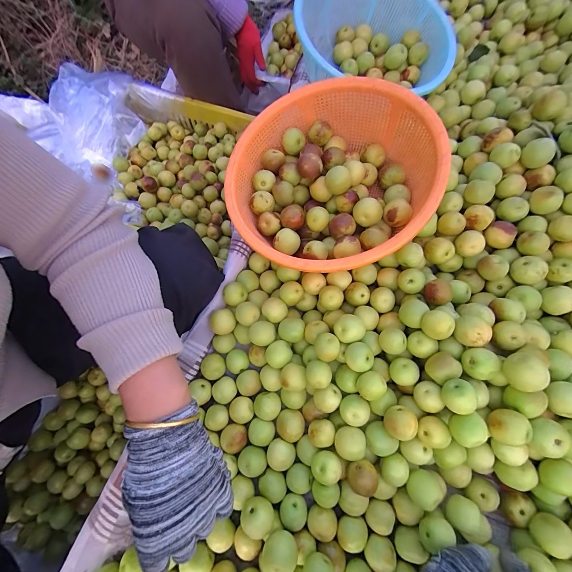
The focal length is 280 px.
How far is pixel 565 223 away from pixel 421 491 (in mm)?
350

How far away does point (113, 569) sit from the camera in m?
0.309

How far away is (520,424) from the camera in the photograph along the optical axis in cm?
26.4

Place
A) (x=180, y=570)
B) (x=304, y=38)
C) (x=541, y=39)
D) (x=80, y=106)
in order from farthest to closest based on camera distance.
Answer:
(x=80, y=106) → (x=541, y=39) → (x=304, y=38) → (x=180, y=570)

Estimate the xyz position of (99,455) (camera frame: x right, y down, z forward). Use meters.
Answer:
(-0.338, 0.309, 0.515)

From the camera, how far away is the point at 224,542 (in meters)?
0.312

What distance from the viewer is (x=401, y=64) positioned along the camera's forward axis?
0.506 metres

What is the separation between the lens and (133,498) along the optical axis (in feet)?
0.693

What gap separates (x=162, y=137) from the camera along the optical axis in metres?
0.765

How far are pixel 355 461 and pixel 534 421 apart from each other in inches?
7.03

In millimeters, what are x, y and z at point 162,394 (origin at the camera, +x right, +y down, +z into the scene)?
(-102, 89, 232)

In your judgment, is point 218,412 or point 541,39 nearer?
point 218,412

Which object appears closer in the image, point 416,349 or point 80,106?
point 416,349

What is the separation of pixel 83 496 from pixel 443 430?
0.585 metres

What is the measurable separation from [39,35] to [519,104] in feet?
6.825

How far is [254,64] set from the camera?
31.00 inches

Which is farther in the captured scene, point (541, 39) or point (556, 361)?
point (541, 39)

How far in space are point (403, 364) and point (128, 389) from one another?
0.271 metres

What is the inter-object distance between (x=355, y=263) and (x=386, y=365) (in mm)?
131

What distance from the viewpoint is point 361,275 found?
37.6 centimetres

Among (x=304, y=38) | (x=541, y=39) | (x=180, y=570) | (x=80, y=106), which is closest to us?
(x=180, y=570)

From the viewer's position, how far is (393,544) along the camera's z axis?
304mm

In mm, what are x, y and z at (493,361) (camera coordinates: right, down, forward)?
(203, 74, 278)
